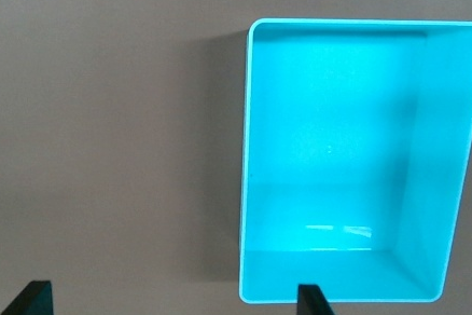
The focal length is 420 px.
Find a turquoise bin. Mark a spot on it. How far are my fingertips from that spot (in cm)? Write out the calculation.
Where the fingertips would meet: at (178, 292), depth ≈ 16.4 cm
Turquoise bin: at (360, 107), depth ≈ 52.5 cm
Forward = object depth − fingertip depth = 52.5 − 16.4 = 36.1 cm
Right of the fingertips ≈ 20.5 cm
Down from the fingertips ≈ -10.2 cm
Straight-line distance = √(forward² + right² + down²) = √(36.1² + 20.5² + (-10.2)²) = 42.7 cm
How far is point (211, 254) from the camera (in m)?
0.578
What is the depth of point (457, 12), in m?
0.493
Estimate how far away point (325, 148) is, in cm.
53.9
